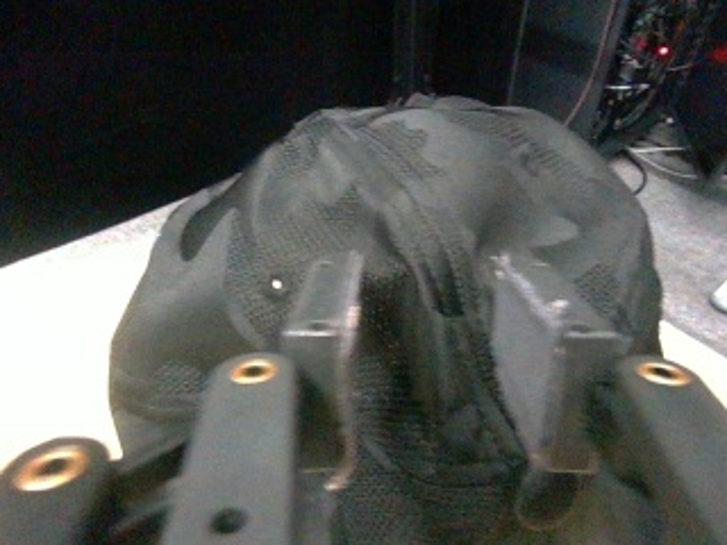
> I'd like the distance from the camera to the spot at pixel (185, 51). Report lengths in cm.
That's 100.0 cm.
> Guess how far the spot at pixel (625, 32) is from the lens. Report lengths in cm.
Depth: 150.9 cm.
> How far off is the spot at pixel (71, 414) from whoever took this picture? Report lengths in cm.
Around 37.3 cm.
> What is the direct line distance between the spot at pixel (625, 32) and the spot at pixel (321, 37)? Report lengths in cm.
The distance is about 99.3 cm.
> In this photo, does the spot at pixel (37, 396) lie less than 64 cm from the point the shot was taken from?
Yes
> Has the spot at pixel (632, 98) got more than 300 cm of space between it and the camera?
No
